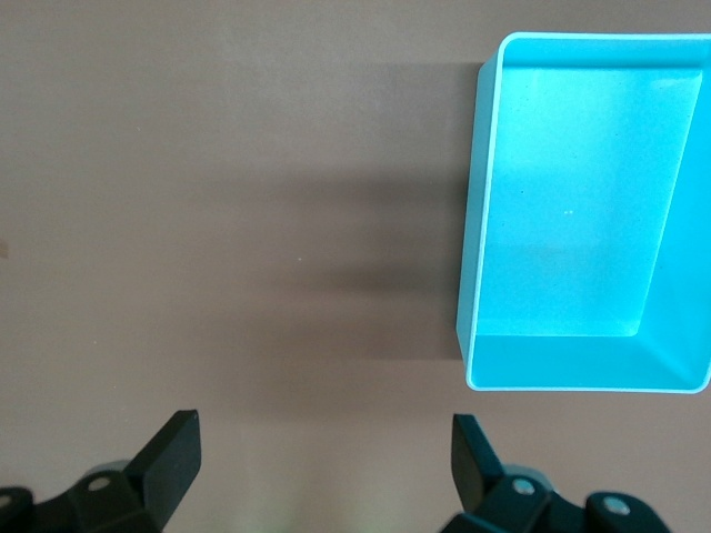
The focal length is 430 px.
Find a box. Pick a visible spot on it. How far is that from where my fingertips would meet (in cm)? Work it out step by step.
Where the fingertips would meet: pixel (329, 424), depth ≈ 16.4 cm
Box: pixel (578, 222), depth ≈ 47.5 cm
Ahead = object depth - fingertip depth = 47.5 - 16.4 = 31.1 cm
Right of the fingertips ≈ 25.5 cm
Down from the fingertips ≈ -11.0 cm
Distance = sqrt(ahead^2 + right^2 + down^2) = sqrt(31.1^2 + 25.5^2 + (-11.0)^2) = 41.7 cm
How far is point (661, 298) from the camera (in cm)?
47.9
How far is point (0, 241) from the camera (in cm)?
48.8
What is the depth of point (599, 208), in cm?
46.9
